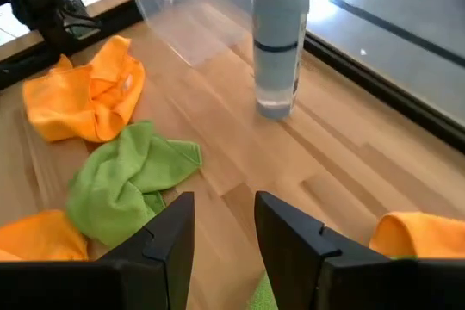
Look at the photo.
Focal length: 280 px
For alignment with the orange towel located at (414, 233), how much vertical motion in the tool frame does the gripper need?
down by 11.5 cm
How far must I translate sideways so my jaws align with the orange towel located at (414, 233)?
right by 20.1 cm
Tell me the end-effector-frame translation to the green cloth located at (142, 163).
left by 9.5 cm / down by 9.1 cm / forward by 26.7 cm
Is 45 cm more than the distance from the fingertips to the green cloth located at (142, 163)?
yes
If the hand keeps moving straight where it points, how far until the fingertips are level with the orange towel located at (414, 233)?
13.7 cm
